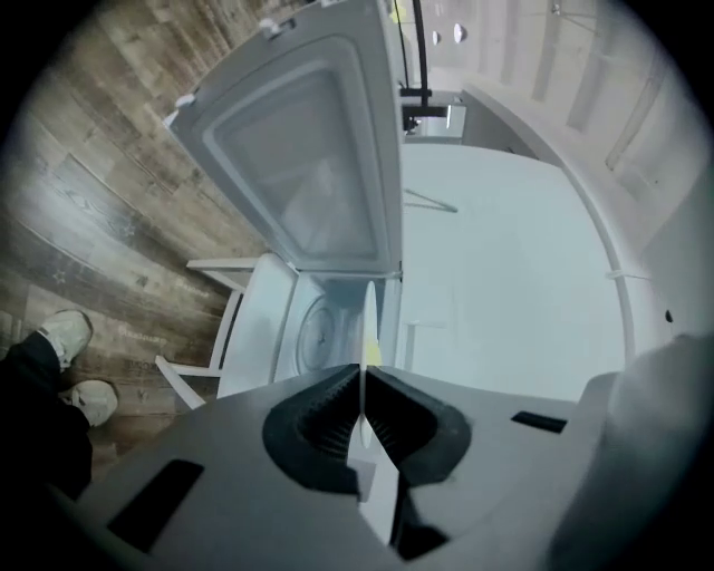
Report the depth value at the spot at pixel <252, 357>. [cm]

Its depth is about 27.3 centimeters.

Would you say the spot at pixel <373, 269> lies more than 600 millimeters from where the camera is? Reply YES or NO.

NO

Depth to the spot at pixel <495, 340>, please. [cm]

Somewhere near 51.2 centimeters.

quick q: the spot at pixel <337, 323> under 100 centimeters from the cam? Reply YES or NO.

YES

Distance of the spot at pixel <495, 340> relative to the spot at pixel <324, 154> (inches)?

About 29.3 inches.

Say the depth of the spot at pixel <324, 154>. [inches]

I'd say 5.4 inches.

